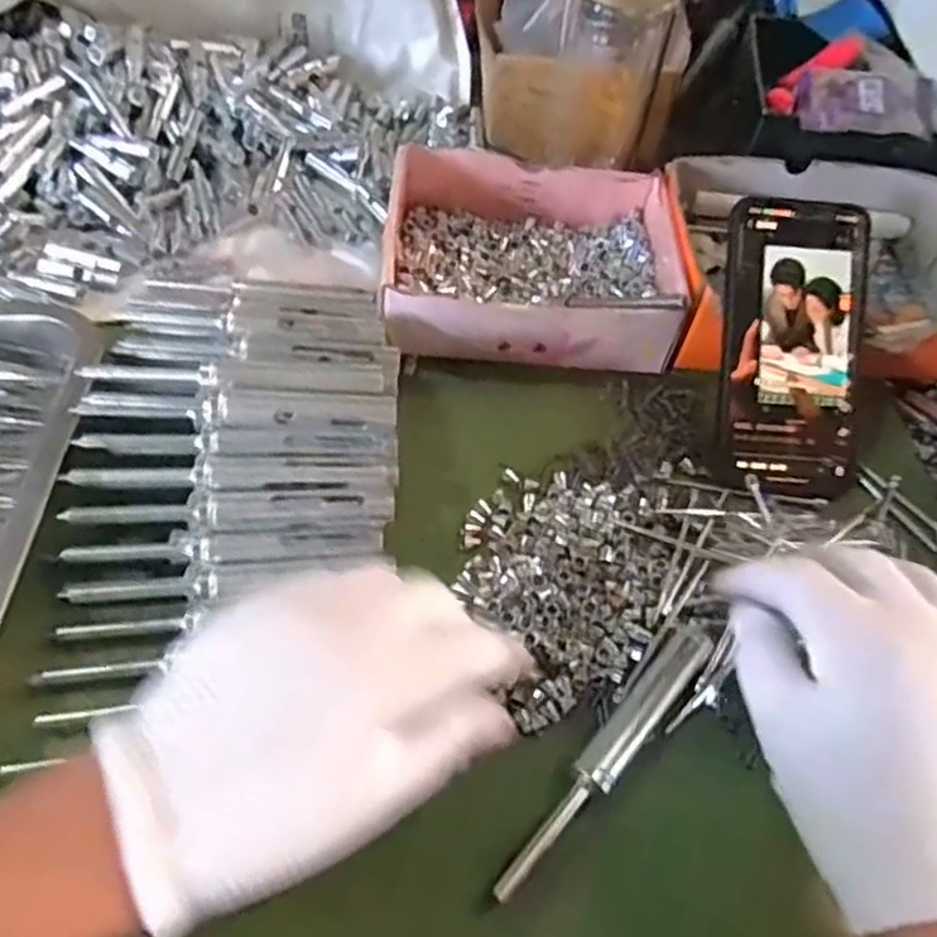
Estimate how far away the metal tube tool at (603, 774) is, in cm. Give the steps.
Edges: (704, 628), (492, 893)
Actual size across the line of sight ≈ 14.7 cm
Size in pixels = √((704 - 492)² + (893 - 628)²) = 339 px
Focal length ≈ 750 px
Depth = focal length × actual size / size in pixels = 750 × 14.7 / 339 = 32.5 cm
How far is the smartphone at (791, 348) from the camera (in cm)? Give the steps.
Edges: (802, 201), (781, 495)
Actual size across the line of sight ≈ 16.2 cm
Size in pixels = √((802 - 781)² + (495 - 201)²) = 295 px
Depth = focal length × actual size / size in pixels = 750 × 16.2 / 295 = 41.2 cm
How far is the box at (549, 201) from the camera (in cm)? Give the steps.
Edges: (381, 257), (681, 257)
Actual size across the line of sight ≈ 19.1 cm
Size in pixels = 681 - 381 = 300 px
Depth = focal length × actual size / size in pixels = 750 × 19.1 / 300 = 47.8 cm
